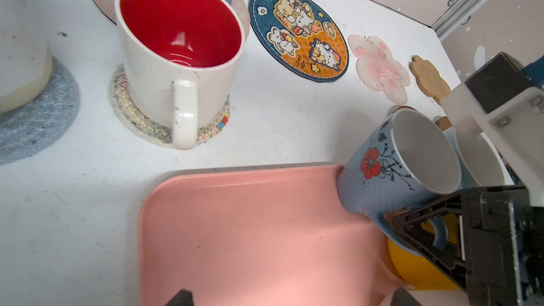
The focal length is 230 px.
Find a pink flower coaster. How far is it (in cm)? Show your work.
Location: (382, 72)
Edge pixels: (352, 34), (406, 102)
Apparent span = √((406 − 352)² + (102 − 34)²) = 87 px
True span ≈ 15.7 cm
Distance = focal length × true span / apparent span = 230 × 15.7 / 87 = 41.5 cm
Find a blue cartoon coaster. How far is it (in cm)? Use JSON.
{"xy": [297, 32], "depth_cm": 36.4}
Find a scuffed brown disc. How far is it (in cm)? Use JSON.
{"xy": [433, 85], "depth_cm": 51.3}
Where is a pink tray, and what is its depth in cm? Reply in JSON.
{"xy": [283, 265], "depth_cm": 21.7}
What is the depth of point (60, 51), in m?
0.200
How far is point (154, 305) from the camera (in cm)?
16.3
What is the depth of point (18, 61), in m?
0.139
